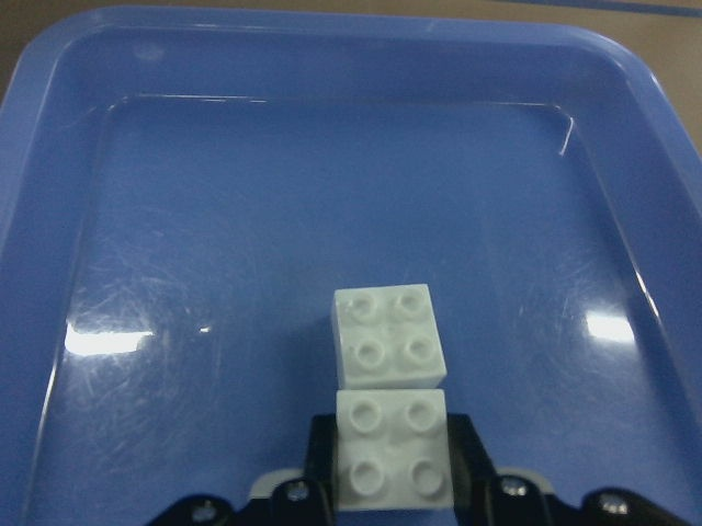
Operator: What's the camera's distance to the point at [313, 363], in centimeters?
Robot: The camera is 17.5 centimeters from the point at [313, 363].
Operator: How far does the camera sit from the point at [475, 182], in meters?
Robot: Approximately 0.225 meters.
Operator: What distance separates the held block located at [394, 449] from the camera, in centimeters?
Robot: 14.1 centimeters.
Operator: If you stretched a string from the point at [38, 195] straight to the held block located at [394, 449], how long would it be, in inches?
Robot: Close to 5.7 inches.
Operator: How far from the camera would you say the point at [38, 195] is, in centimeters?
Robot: The depth is 17.3 centimeters.
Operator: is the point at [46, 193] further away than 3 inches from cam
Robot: Yes.
